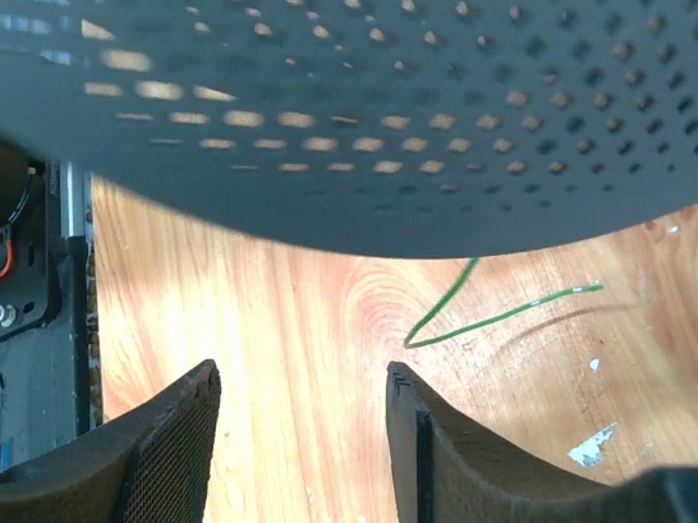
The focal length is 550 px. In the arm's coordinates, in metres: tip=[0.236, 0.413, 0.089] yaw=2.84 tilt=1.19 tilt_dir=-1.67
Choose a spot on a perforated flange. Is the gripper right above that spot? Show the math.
Perforated flange: pixel (364, 115)
Going straight down, the gripper lands at: (403, 401)
Error right in the image ~ 0.052 m (measured parallel to the ground, though from here the point appears left of the landing spot)
Error up in the image ~ 0.018 m
Image right, in the arm's axes = (cos(yaw), sin(yaw)) = (cos(2.84), sin(2.84)) = (-0.955, 0.297)
Image up, in the arm's axes = (-sin(yaw), cos(yaw)) = (-0.297, -0.955)
Move = error right * image right + error up * image up = 0.052 * (-0.955, 0.297) + 0.018 * (-0.297, -0.955) = (-0.055, -0.002) m
New position = tip + move = (0.236, 0.413) + (-0.055, -0.002) = (0.181, 0.411) m
Distance to move = sqrt((-0.055)**2 + (-0.002)**2) = 0.055 m
Lined up (within 0.02 m)? 0.055 >= 0.02, so no
